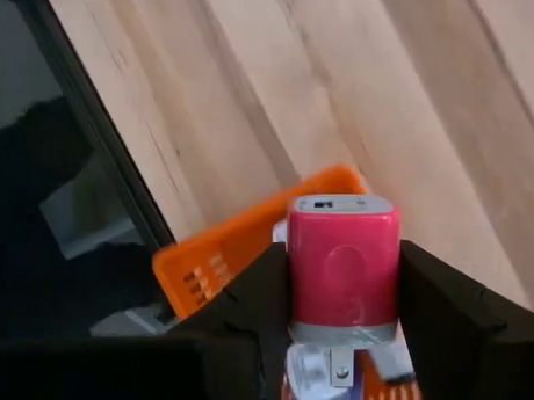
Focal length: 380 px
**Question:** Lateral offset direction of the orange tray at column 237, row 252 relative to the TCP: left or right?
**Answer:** left

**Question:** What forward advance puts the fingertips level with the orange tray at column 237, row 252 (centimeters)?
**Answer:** 11.8cm

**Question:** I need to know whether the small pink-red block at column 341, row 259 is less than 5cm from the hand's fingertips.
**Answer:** yes

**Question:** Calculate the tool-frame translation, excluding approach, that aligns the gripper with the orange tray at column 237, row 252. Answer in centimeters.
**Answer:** 6.0cm to the left; 6.5cm down

